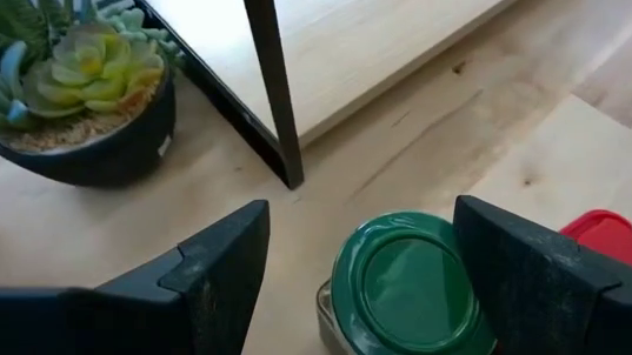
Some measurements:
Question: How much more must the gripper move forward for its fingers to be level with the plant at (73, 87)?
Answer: 8.4 centimeters or so.

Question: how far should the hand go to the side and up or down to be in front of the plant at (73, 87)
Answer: Shift 13.0 centimeters left and 2.1 centimeters up.

